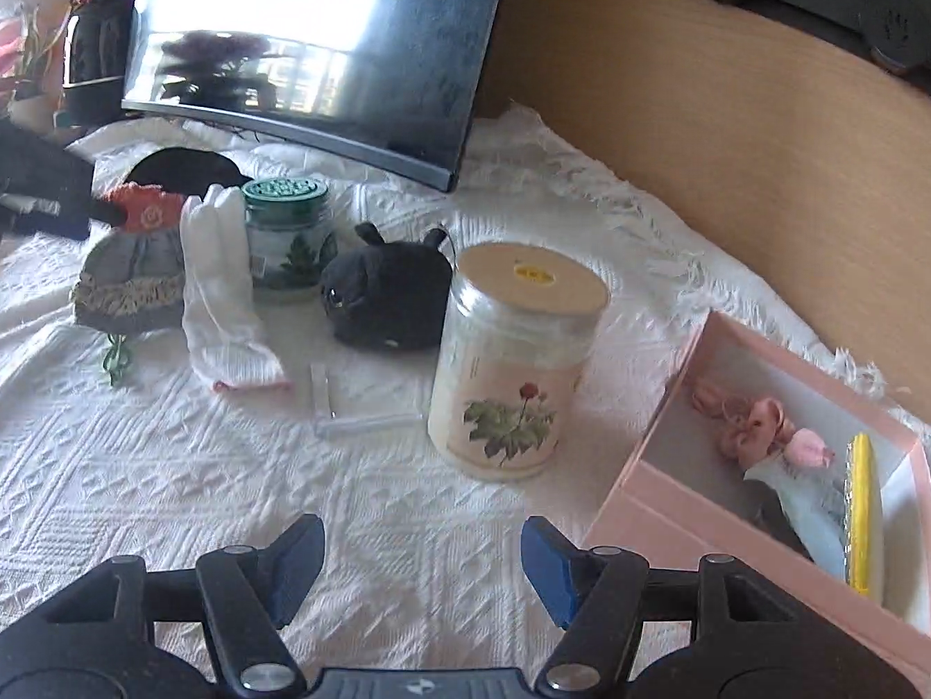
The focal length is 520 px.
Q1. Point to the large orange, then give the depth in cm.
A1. Not in frame.

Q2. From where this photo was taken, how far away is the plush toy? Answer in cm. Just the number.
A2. 29.4

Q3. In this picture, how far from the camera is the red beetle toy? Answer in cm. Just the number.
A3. Not found.

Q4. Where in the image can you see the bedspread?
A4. 137,491

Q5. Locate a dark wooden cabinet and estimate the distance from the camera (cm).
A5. Dark wooden cabinet not visible.

